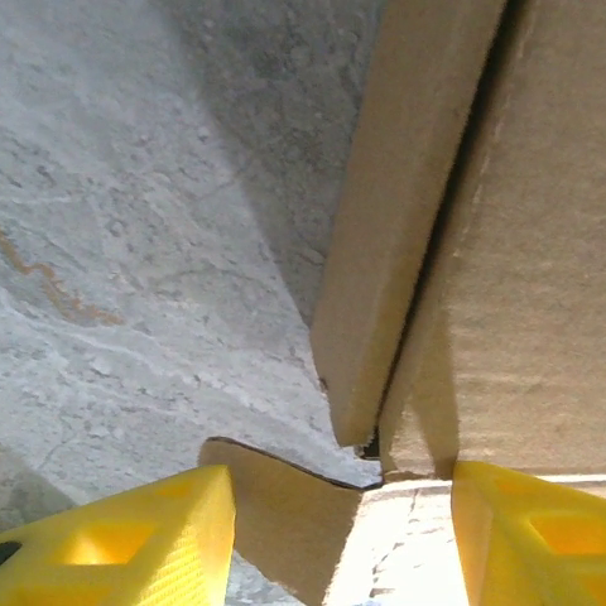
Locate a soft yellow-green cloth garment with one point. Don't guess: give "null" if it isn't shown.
null
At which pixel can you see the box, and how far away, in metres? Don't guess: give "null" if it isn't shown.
592,253, 0.07 meters
